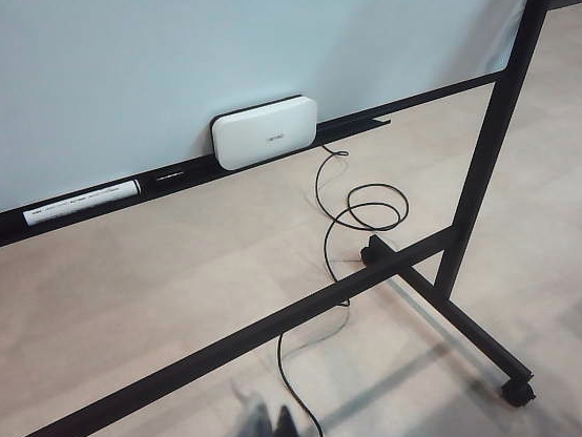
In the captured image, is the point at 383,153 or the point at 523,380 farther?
the point at 383,153

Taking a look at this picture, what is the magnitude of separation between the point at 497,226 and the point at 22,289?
1.41 metres

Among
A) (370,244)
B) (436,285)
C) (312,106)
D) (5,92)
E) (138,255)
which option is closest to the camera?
(5,92)

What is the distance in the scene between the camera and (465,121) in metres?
2.05

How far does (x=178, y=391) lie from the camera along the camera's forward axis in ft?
3.55

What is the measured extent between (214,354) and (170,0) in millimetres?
523

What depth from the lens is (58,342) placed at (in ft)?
3.90

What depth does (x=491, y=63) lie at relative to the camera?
74.1 cm

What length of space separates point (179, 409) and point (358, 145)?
1.21 metres

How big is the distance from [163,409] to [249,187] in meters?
0.83

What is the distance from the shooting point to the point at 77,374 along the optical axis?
1121mm

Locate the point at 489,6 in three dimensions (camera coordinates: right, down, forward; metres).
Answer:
(0.278, -0.297, 0.668)

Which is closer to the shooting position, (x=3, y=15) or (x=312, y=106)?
(x=3, y=15)

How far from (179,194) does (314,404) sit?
0.89 metres

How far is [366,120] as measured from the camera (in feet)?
2.14

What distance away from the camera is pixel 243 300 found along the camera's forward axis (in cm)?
128.1

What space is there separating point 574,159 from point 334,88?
160.5 centimetres

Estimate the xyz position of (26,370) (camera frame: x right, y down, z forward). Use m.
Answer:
(-0.608, 0.351, 1.130)

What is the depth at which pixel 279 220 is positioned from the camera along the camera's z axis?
1.54 m

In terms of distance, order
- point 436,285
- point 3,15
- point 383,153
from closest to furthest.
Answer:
point 3,15 → point 436,285 → point 383,153

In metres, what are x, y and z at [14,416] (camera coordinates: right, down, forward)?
(-0.592, 0.425, 1.045)

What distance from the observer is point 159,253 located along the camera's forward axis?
1.43 meters

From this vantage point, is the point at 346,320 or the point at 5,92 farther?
the point at 346,320
